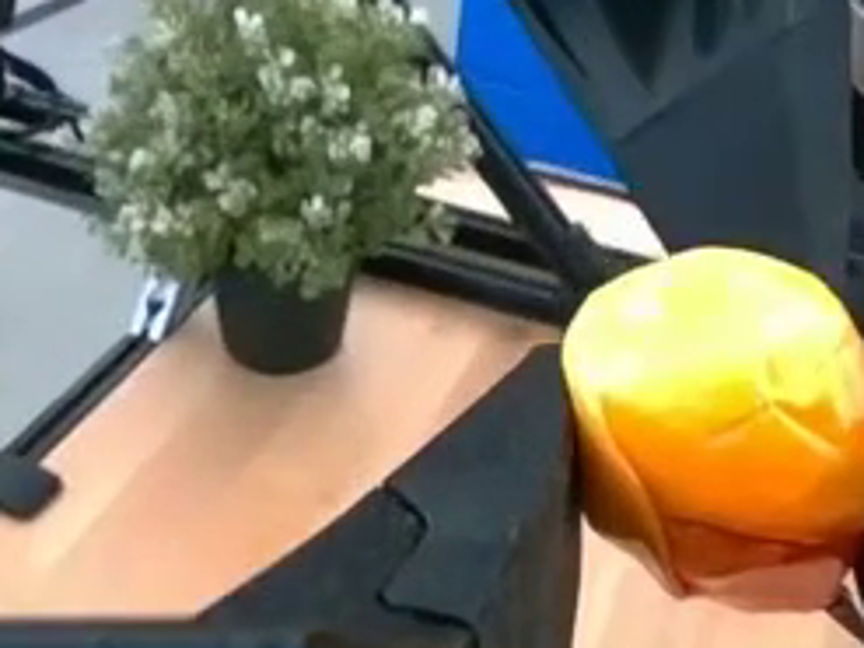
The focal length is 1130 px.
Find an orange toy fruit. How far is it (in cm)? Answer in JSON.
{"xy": [715, 348], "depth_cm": 8.9}
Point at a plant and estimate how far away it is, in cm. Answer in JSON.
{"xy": [281, 120], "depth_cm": 50.4}
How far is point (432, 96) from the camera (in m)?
0.559
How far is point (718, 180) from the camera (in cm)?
12.7
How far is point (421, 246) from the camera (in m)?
0.709
